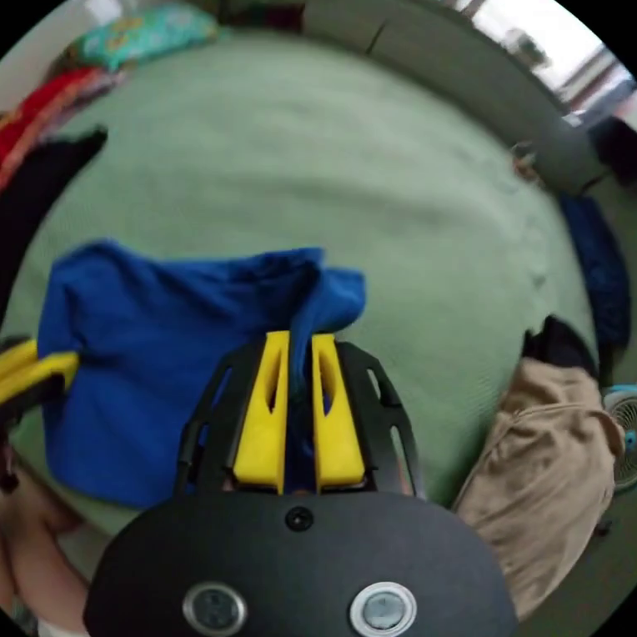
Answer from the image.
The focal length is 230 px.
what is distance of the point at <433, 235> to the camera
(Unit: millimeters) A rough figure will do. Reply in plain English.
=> Estimated at 355 mm.
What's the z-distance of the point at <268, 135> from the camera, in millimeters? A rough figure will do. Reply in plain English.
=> About 334 mm.
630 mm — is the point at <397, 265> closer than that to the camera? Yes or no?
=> Yes
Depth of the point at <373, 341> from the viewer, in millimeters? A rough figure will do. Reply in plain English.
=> Depth: 270 mm.
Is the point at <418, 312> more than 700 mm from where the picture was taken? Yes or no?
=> No
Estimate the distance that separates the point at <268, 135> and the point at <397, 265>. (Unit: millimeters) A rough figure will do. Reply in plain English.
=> Best guess: 311 mm.
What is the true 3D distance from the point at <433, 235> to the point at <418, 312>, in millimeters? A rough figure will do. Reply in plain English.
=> Just about 152 mm.
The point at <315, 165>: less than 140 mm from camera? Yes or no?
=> No
